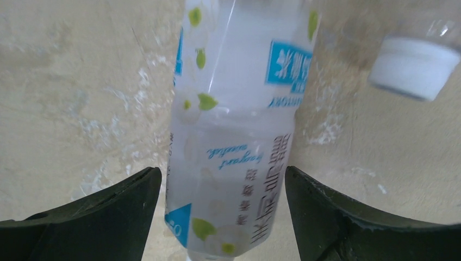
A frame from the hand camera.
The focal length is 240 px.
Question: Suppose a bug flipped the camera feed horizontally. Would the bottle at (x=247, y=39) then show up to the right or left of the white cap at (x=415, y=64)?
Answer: Right.

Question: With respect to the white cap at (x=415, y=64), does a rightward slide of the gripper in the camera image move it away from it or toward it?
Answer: Toward it.

